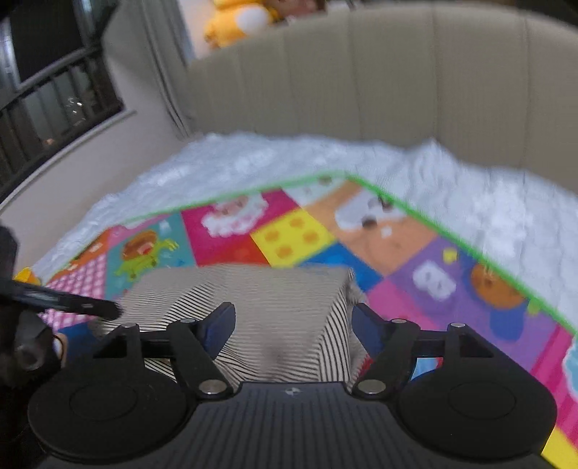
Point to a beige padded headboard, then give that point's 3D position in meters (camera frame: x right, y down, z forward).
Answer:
[397,90], at (0.208, -0.306, 0.442)

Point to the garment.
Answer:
(260, 303)

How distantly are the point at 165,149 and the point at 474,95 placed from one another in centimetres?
174.0

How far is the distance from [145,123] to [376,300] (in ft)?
5.774

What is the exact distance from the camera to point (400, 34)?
0.360 meters

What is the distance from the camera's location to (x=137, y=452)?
0.032m

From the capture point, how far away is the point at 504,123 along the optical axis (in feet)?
1.089

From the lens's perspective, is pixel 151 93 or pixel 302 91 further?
pixel 151 93

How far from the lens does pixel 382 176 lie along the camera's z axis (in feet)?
1.460

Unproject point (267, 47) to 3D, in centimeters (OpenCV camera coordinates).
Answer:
(-6.3, -51.1, 56.3)

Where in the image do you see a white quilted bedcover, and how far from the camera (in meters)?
[487, 194], 0.347 meters

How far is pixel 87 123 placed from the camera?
118.0 cm

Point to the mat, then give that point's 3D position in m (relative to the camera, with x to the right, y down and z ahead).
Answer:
(415,260), at (0.141, 0.017, 0.288)

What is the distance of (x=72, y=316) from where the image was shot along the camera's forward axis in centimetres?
33.8

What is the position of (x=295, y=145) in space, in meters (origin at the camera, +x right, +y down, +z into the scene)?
(0.009, -0.245, 0.638)

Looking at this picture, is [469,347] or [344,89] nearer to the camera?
[469,347]

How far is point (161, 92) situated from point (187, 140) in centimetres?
36.9

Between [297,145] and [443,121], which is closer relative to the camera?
[443,121]

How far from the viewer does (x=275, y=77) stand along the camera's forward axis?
0.611 m

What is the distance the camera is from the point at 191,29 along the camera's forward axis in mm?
761

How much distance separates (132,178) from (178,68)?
2.510ft
